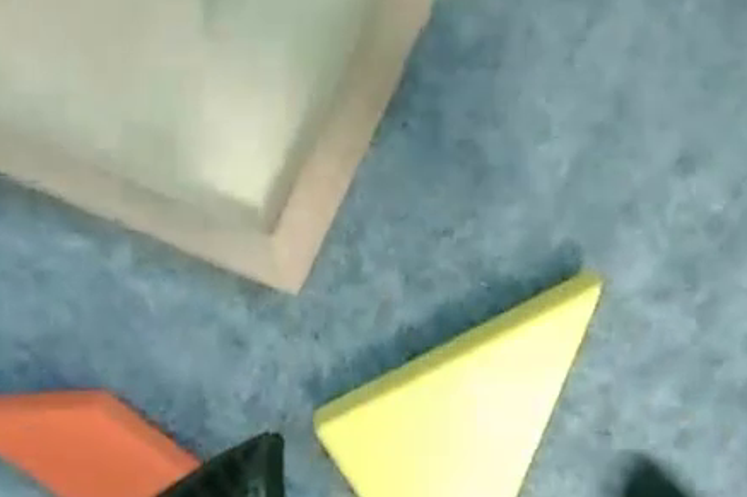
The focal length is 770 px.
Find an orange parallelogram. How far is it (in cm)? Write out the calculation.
Pixel: (74, 446)
Edge pixels: (39, 482), (104, 391)
Span in the image = √((104 - 39)² + (482 - 391)²) = 112 px
Actual span ≈ 2.6 cm
Distance = focal length × actual span / span in the image = 770 × 2.6 / 112 = 17.9 cm
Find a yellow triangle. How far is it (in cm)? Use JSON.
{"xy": [469, 426], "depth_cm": 16.7}
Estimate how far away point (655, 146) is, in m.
0.156
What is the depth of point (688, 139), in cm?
15.5
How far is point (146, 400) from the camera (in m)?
0.177
